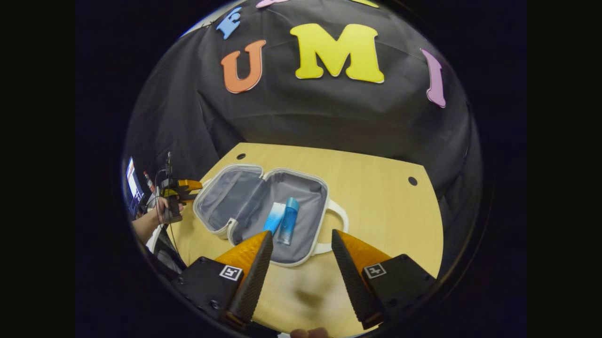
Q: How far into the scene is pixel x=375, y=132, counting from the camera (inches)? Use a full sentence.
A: The camera sees pixel x=375, y=132 at a depth of 24.3 inches.
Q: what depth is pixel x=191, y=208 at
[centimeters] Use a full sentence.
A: Relative to the camera, pixel x=191, y=208 sits at a depth of 48.5 centimeters.
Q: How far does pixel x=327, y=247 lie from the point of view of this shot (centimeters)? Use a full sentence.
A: Looking through the camera, pixel x=327, y=247 is about 36.7 centimeters away.
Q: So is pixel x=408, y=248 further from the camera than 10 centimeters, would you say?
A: yes
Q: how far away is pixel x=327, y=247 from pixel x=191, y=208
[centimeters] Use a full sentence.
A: Measured point to point, pixel x=191, y=208 and pixel x=327, y=247 are 51.0 centimeters apart.
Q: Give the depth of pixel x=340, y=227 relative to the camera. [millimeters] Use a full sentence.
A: Pixel x=340, y=227 is at a depth of 425 millimeters.
